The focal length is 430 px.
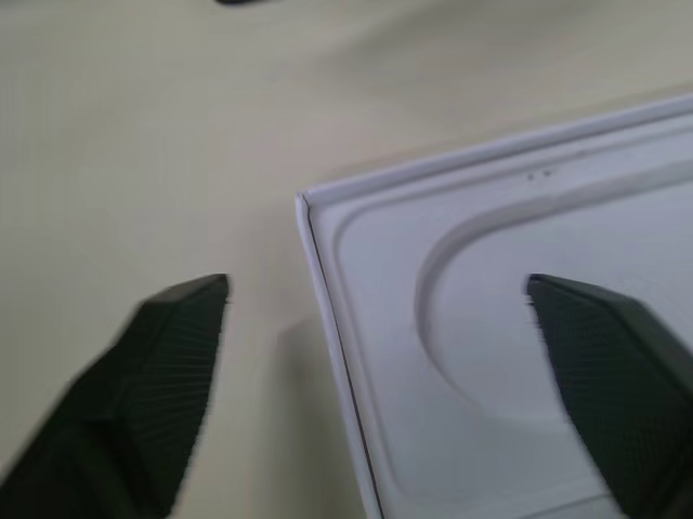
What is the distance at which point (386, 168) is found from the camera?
0.435 ft

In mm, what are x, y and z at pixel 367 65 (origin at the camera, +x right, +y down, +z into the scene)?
(10, -70, 153)

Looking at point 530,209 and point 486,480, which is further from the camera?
point 530,209

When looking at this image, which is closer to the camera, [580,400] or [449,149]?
[580,400]

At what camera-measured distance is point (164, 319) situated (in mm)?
70

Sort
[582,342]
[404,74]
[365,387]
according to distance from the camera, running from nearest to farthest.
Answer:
[582,342]
[365,387]
[404,74]

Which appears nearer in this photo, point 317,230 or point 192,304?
point 192,304

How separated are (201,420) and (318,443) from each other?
3.3 cm

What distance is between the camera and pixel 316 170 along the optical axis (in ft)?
0.441

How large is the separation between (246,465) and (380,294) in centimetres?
5.4

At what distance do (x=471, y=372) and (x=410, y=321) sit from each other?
0.020m

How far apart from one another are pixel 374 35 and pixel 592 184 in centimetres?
9.4

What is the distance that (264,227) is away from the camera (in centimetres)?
12.6

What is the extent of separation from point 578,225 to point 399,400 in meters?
0.075

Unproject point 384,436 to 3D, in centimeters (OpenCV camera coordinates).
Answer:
(1.1, 4.2, 10.2)

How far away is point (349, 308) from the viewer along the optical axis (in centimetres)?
11.5

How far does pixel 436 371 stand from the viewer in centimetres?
10.6

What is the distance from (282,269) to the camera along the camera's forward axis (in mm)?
120

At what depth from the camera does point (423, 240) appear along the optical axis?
12.4cm

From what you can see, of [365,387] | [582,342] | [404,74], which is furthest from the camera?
[404,74]

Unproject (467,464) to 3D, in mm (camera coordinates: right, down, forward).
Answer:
(28, 46, 95)

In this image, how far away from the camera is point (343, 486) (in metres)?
0.098

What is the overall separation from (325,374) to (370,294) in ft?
0.081
